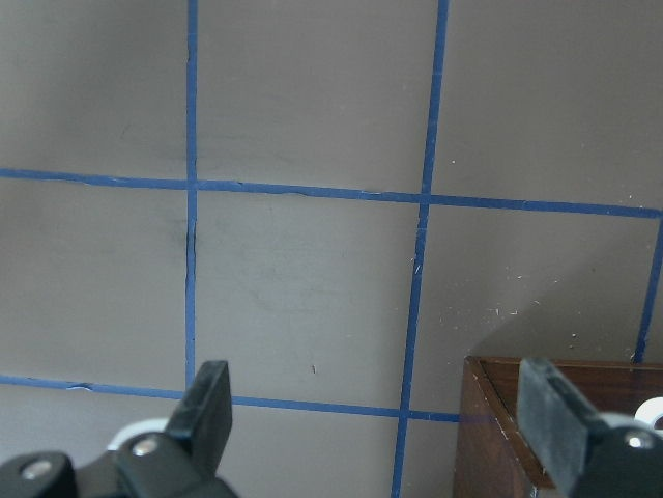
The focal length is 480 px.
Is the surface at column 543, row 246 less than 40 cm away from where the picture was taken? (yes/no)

no

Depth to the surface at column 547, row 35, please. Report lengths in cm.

45.8 cm

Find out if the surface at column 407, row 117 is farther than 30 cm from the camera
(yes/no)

yes

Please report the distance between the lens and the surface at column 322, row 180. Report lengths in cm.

48.6 cm

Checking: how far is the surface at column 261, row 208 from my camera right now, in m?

0.493 m

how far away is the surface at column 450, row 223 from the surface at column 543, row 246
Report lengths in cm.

9.8 cm

